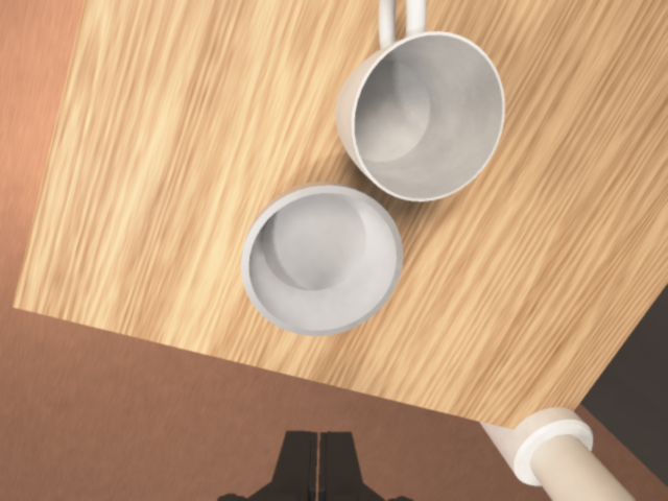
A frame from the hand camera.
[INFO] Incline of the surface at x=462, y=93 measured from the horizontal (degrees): 85
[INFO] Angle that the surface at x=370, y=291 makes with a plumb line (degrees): 9
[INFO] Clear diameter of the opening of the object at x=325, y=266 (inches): 4
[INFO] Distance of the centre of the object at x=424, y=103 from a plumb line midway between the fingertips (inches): 5
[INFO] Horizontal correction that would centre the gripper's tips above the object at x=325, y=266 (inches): 1
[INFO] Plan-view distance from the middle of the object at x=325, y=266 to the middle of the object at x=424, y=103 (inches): 4
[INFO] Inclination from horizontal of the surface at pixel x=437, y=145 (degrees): 83
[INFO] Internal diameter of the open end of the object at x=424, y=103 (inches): 3
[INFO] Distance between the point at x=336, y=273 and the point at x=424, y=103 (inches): 5
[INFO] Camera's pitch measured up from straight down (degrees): 24
